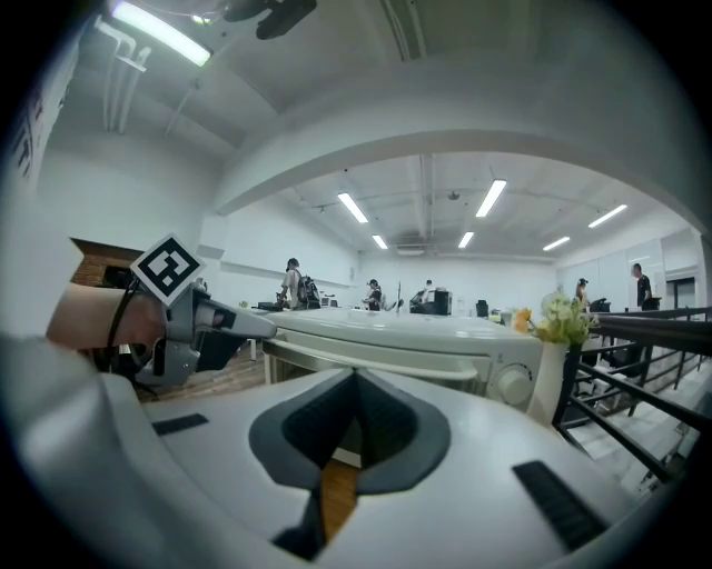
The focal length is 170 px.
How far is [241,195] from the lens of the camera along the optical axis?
158.1 centimetres

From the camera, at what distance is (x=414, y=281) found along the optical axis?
5521 mm

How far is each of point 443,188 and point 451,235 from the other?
7.982 feet

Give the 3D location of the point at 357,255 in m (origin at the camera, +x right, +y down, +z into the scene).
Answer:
(-0.032, -1.092, 5.913)

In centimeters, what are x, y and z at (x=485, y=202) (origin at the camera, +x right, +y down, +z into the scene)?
(225.1, -147.1, 237.5)

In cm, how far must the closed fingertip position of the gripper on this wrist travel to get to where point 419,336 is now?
11.6

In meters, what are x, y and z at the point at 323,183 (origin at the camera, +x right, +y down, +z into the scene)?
(-0.712, -2.048, 3.032)

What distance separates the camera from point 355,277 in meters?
5.862

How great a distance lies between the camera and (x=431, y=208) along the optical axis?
3797 mm

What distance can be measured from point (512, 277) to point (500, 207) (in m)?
2.692

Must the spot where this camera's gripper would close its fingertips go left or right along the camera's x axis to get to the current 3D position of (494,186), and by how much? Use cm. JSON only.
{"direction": "right", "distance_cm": 207.8}

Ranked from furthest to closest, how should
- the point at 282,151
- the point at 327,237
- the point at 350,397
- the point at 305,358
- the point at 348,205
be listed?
the point at 327,237
the point at 348,205
the point at 282,151
the point at 305,358
the point at 350,397

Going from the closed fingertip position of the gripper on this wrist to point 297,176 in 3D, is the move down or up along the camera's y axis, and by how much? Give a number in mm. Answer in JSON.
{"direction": "up", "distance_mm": 1087}

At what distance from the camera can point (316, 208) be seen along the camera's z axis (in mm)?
3633

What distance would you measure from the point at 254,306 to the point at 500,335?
3478 millimetres

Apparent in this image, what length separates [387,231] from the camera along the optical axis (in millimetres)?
5437

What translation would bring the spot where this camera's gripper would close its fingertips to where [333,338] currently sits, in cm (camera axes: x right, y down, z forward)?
(-2.9, 2.3, 12.6)

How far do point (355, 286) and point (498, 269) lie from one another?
497.1 centimetres

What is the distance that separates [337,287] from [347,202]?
9.427ft

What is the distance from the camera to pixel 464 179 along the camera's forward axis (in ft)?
8.792

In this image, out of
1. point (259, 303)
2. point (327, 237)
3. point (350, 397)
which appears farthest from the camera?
point (327, 237)

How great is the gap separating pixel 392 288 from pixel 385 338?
221.53 inches

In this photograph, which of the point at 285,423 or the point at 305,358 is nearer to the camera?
the point at 285,423

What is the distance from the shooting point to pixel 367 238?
18.148 feet

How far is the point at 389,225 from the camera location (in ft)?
16.353

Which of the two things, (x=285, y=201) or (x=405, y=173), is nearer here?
(x=405, y=173)

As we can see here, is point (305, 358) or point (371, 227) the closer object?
point (305, 358)
